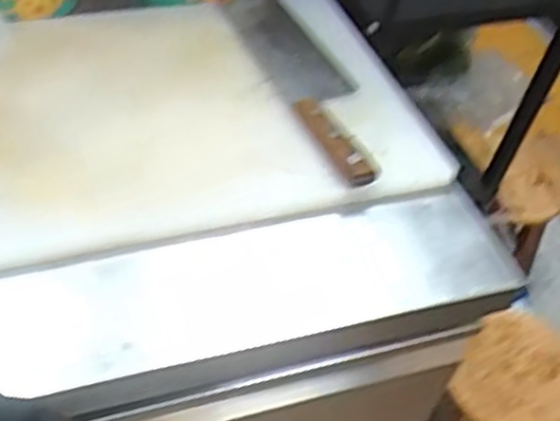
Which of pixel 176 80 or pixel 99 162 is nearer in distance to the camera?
pixel 99 162

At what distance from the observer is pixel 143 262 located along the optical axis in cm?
66.5

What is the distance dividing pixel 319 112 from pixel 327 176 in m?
0.076

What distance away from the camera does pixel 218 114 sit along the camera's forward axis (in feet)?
2.427

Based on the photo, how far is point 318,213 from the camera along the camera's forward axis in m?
0.720

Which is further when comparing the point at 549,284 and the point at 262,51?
the point at 549,284

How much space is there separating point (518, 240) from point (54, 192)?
1.243m

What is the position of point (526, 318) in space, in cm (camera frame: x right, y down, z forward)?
(44.1, 19.1, 142.5)

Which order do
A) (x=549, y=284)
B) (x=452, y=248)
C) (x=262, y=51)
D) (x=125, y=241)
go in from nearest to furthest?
(x=125, y=241) < (x=452, y=248) < (x=262, y=51) < (x=549, y=284)

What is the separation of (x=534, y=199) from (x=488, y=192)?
40.5cm

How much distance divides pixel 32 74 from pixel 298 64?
28.4 cm

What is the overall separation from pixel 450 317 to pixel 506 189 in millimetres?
997

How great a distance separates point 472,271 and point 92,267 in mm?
348

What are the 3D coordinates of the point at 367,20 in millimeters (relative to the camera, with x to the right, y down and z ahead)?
(106, -231, 911)

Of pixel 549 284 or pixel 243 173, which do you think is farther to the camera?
pixel 549 284

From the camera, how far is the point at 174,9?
86.8cm

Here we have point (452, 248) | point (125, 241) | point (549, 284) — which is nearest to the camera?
point (125, 241)

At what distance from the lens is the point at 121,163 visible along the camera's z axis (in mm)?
692

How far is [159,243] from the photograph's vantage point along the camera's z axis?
674 millimetres

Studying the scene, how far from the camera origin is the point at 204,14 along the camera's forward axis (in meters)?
0.857

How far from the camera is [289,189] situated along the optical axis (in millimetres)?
715

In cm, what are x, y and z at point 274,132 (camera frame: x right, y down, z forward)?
(-0.6, -7.7, 73.4)

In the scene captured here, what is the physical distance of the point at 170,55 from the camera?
785mm
